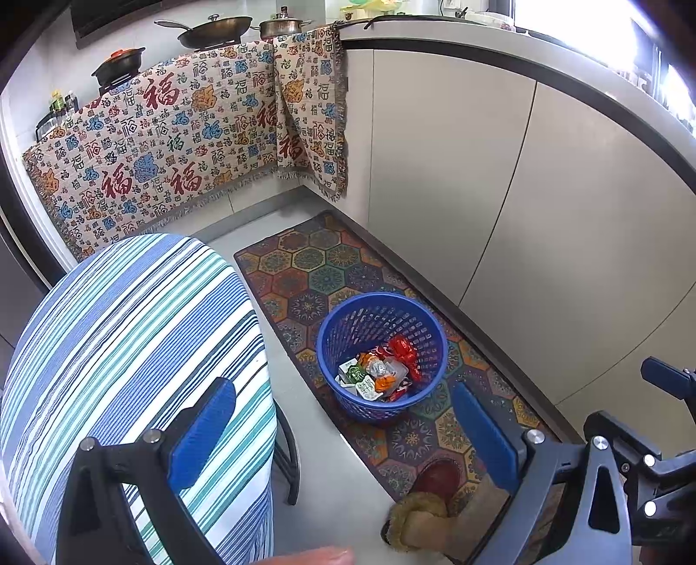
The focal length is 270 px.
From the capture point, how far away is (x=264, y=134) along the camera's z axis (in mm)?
829

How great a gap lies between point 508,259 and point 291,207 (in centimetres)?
99.0

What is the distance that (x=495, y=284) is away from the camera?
55.2cm

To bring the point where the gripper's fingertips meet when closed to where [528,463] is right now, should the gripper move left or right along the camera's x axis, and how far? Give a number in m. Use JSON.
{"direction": "right", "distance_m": 0.053}

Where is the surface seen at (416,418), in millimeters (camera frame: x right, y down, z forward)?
(190, 303, 618)

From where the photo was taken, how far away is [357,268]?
938mm

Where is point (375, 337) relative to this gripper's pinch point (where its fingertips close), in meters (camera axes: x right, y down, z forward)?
(0.082, 0.061, 0.533)

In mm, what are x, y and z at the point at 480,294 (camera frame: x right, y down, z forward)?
(345, -13, 608)

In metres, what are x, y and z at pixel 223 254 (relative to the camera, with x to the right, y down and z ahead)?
(-0.485, -0.185, 1.006)

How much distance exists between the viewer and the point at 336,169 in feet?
2.62

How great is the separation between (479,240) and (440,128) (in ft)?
0.86

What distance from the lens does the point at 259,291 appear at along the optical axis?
88.0cm

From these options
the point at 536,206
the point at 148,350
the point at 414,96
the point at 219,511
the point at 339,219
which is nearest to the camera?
the point at 219,511

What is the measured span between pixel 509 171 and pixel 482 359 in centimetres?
54.6

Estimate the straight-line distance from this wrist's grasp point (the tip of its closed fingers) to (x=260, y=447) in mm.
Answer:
133

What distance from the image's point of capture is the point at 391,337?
2.131 ft

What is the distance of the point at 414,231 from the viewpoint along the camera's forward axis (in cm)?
71.0

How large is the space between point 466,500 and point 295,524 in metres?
0.42

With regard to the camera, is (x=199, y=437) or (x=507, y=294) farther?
(x=507, y=294)

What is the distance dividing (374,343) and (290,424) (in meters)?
0.30

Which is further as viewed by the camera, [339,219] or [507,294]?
[339,219]

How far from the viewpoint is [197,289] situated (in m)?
0.31

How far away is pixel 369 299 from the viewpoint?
1.815 ft

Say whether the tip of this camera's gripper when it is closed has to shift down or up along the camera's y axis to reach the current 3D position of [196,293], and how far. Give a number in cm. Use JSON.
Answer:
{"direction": "up", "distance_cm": 4.3}

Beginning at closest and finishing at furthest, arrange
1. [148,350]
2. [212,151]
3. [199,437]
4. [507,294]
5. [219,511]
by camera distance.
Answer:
[199,437], [219,511], [148,350], [507,294], [212,151]

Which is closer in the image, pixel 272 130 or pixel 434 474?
pixel 434 474

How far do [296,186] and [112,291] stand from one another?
37.82 inches
